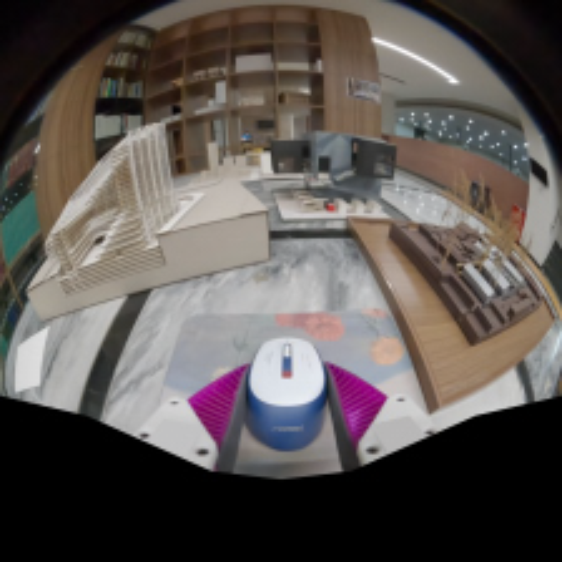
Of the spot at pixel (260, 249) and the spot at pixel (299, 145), the spot at pixel (299, 145) is higher.
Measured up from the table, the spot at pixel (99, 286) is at 32 millimeters.
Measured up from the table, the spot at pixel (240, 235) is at 57 millimeters.
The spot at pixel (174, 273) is 19 millimeters above the table.
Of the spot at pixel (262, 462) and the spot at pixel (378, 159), the spot at pixel (378, 159) is higher.
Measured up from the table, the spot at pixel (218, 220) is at 87 millimeters.
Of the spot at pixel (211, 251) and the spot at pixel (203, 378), the spot at pixel (211, 251) is higher.
